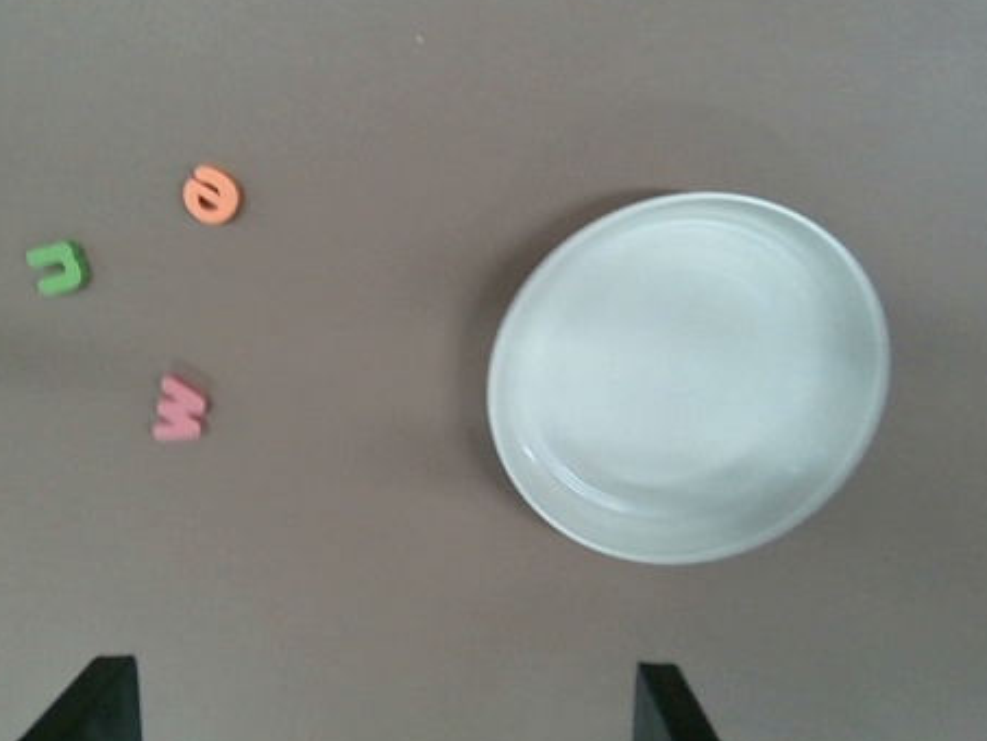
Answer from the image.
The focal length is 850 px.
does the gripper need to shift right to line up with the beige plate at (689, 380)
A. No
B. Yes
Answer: B
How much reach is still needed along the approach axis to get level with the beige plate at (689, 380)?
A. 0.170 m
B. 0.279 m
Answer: B
